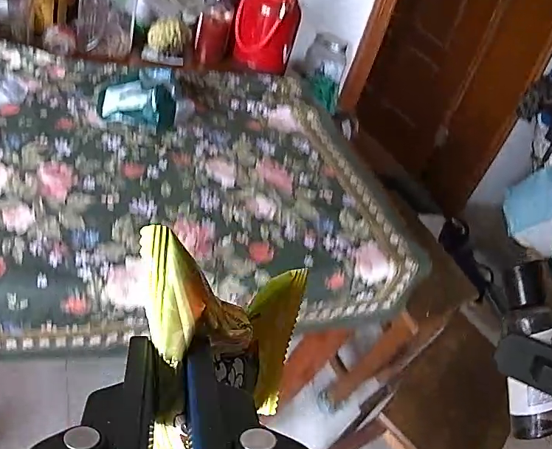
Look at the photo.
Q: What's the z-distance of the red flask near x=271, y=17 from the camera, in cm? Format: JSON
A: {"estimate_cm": 67.1}
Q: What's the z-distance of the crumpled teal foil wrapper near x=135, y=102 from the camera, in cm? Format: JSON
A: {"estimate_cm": 52.2}
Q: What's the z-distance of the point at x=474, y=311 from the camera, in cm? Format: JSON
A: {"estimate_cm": 158.5}
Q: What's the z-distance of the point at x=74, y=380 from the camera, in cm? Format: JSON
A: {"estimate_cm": 97.0}
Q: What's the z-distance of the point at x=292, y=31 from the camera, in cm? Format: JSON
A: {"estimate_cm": 69.9}
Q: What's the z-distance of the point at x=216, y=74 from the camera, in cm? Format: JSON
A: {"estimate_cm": 68.2}
